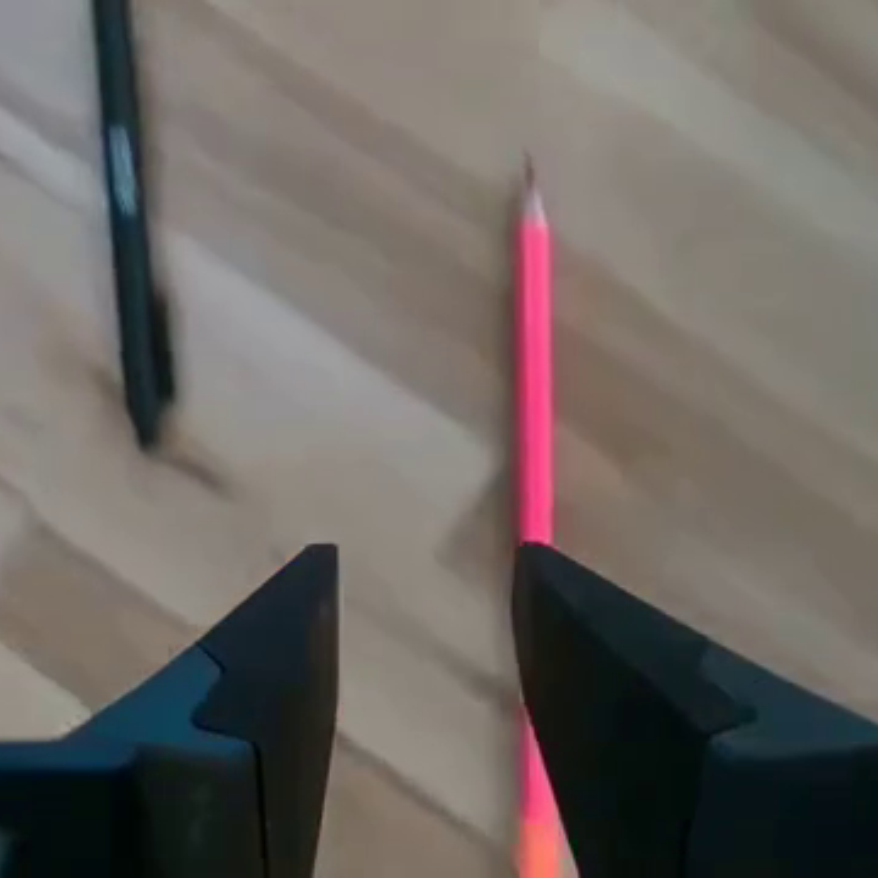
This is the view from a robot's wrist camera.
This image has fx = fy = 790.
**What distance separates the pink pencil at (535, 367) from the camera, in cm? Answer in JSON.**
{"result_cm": 19.8}

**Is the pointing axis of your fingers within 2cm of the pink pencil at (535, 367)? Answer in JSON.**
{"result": false}

